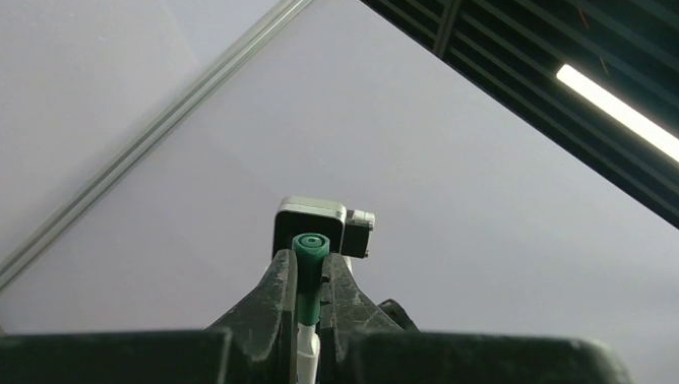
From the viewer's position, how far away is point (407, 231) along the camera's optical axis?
2.553 ft

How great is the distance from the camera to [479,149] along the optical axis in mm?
819

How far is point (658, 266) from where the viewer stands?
0.750m

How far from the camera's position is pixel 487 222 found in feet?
2.556

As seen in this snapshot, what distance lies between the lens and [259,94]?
34.15 inches

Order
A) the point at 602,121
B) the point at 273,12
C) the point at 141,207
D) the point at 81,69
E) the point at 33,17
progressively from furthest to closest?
the point at 602,121
the point at 273,12
the point at 141,207
the point at 81,69
the point at 33,17

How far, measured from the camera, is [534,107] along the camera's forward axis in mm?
2650

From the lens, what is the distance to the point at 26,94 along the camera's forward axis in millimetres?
586

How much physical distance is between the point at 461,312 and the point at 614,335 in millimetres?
242

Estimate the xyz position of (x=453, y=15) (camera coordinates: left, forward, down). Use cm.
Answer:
(-64.9, 258.7, -100.5)

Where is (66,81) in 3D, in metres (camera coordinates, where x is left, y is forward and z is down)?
(0.401, 0.625, -0.162)

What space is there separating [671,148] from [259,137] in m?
2.125

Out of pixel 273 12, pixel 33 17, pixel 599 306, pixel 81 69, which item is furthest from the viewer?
pixel 273 12

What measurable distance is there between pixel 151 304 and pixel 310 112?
1.501 feet

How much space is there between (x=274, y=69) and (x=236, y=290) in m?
0.439

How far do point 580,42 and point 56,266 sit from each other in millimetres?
2265

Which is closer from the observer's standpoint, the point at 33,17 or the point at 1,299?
the point at 33,17

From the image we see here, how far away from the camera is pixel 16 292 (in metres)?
0.753

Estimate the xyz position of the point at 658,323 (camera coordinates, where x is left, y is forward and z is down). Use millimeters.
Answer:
(-513, 723, 213)

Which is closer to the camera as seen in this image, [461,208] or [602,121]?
[461,208]

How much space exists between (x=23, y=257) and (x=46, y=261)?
37mm

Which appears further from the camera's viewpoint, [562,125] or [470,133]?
[562,125]

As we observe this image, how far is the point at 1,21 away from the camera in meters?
0.503
